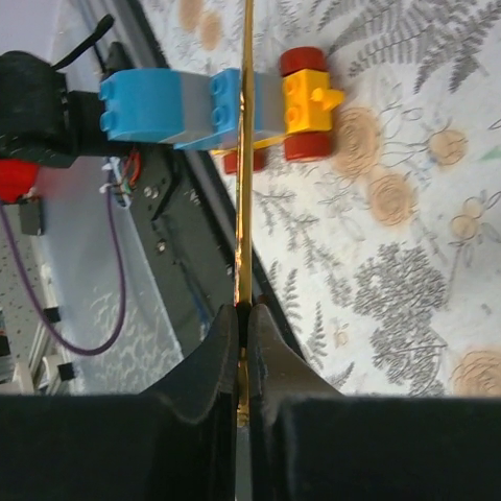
Find the true width of the yellow block at [312, 99]. Measure in cm. No need to be exact. Write numbers in words.

Three centimetres

How far is the yellow block at [312, 99] from me, looking through this camera? Measure in cm. No need to be exact. Write numbers in words.

Twenty-four centimetres

